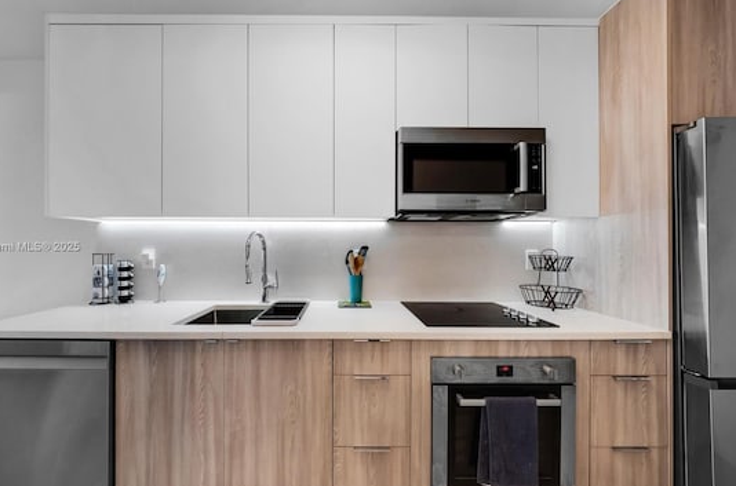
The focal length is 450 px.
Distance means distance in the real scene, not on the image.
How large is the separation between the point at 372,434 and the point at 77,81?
214cm

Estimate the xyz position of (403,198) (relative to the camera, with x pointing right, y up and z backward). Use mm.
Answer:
(165, 212, -2163)

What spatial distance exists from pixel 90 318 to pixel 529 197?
215cm

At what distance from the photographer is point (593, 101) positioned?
228 cm

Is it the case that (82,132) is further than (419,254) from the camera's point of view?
No

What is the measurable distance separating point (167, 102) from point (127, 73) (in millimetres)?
238

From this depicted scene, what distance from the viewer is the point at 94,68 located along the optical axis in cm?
211

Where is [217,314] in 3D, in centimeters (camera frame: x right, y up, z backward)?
(-84, -40, -243)

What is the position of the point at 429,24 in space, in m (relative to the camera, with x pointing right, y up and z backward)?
(0.30, 1.08, -2.22)

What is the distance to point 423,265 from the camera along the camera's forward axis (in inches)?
105

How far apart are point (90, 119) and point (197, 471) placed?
5.59 ft

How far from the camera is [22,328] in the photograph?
1.75 metres

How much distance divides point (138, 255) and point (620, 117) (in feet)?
8.64

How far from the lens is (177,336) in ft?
5.73

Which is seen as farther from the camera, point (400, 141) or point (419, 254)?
point (419, 254)

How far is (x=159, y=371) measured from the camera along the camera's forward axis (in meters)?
1.76

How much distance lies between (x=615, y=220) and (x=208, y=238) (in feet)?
7.03

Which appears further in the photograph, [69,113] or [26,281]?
[26,281]

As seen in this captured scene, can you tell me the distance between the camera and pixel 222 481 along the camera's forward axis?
5.83 feet

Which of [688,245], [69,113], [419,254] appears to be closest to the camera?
[688,245]

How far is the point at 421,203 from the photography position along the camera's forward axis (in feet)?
7.07

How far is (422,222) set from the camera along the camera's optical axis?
8.62 feet

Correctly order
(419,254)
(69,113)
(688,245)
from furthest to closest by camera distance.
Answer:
1. (419,254)
2. (69,113)
3. (688,245)
